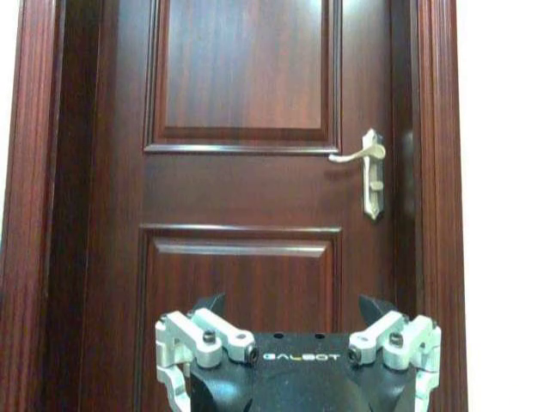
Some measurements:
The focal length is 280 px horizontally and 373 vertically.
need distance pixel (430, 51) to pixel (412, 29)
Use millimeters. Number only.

51

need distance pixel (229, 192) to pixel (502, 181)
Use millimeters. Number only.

545

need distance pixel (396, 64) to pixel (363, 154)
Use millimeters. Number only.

176

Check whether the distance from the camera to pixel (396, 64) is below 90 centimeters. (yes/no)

Yes.

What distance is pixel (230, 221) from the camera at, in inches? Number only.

24.7

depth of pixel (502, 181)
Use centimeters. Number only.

52.7

